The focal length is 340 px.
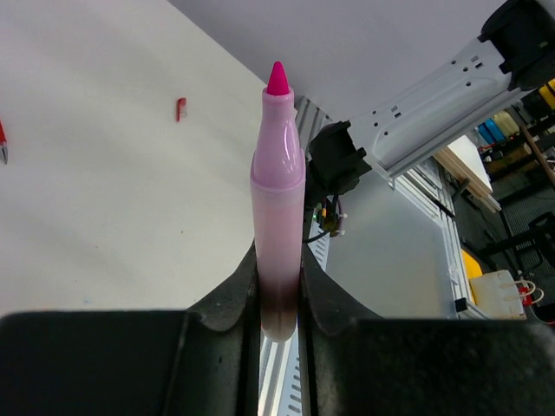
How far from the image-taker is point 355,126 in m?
0.461

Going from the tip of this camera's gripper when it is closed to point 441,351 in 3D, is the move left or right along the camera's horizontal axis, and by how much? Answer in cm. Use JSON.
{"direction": "right", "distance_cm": 1.7}

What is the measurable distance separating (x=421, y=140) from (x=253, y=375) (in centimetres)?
81.9

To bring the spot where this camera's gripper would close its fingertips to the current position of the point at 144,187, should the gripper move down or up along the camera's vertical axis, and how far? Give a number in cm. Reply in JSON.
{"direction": "up", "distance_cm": 4.5}

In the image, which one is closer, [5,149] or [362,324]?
[362,324]

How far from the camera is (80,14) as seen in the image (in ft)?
1.550

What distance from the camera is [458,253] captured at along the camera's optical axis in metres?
0.909

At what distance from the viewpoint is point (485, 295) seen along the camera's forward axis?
180.6 centimetres

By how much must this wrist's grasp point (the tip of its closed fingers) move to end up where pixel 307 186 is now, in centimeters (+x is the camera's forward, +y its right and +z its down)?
(37.8, 4.0, -5.4)

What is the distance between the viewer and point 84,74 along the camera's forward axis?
42.9 cm

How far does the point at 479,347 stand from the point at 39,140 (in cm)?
43.1

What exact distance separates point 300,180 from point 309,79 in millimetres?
720

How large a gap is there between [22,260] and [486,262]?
383.3cm

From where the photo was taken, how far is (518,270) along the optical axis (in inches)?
149.08

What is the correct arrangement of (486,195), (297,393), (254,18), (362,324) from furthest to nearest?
(486,195), (254,18), (297,393), (362,324)

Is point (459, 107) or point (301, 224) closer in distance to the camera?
point (301, 224)

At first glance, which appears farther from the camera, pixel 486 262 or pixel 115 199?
pixel 486 262

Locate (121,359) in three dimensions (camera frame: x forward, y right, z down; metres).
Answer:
(0.032, -0.015, 0.014)

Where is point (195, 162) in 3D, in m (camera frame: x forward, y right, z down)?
(0.478, -0.122, -0.066)

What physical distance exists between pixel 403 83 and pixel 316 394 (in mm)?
775

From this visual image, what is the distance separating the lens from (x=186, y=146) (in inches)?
18.97

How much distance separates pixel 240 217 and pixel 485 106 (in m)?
0.576

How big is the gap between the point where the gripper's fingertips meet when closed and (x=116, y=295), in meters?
0.250

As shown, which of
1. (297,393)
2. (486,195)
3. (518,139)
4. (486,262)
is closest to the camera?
(297,393)

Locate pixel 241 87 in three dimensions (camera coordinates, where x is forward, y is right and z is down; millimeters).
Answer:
(641, -77, -232)

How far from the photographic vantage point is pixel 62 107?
1.271 ft

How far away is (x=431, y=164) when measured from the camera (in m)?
1.103
